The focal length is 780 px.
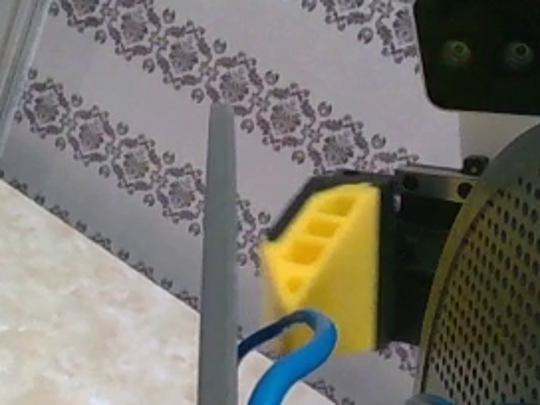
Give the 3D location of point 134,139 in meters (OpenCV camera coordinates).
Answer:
(-0.145, -0.066, 0.825)

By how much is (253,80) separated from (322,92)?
0.228 feet

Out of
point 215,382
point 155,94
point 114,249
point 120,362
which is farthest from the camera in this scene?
point 114,249

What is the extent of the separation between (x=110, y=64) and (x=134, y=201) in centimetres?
14.9

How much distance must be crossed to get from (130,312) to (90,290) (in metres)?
0.044

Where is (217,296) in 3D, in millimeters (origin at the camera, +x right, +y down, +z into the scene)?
(-6, 10, 84)

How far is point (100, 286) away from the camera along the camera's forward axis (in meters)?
0.758

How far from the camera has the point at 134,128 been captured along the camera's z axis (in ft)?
2.691

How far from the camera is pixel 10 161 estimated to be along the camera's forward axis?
885 mm

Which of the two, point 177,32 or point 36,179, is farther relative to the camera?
point 36,179

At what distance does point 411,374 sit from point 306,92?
12.03 inches

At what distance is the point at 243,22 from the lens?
744mm

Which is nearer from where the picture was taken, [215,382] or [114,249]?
[215,382]

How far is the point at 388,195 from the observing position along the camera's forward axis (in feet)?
0.843

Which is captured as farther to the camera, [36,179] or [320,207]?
[36,179]

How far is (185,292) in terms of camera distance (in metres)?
0.866

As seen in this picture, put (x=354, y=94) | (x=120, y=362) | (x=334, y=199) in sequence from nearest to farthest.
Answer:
(x=334, y=199), (x=120, y=362), (x=354, y=94)

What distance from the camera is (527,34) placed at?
0.727 ft

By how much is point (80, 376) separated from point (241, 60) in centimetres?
33.1

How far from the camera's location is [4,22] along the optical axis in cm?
79.8

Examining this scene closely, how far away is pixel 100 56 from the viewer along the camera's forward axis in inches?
31.69

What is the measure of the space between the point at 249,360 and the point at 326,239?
0.545m

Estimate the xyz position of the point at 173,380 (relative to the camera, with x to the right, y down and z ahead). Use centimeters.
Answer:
(-8.7, 16.1, 69.6)
